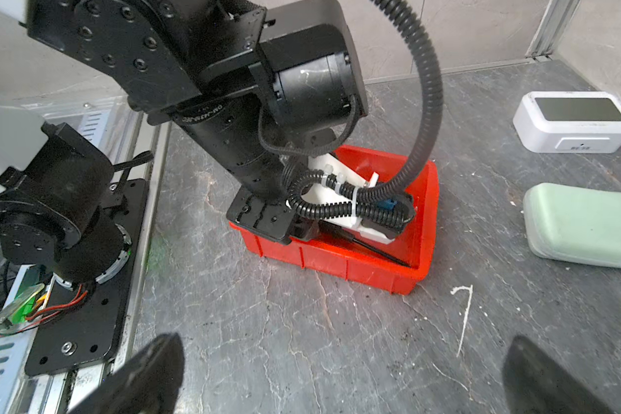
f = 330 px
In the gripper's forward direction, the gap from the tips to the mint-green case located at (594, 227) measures 0.21 m.
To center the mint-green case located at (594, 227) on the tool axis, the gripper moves 0.26 m to the right and 0.13 m down.
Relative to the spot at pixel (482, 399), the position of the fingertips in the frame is higher.
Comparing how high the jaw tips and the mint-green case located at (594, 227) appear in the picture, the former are lower.
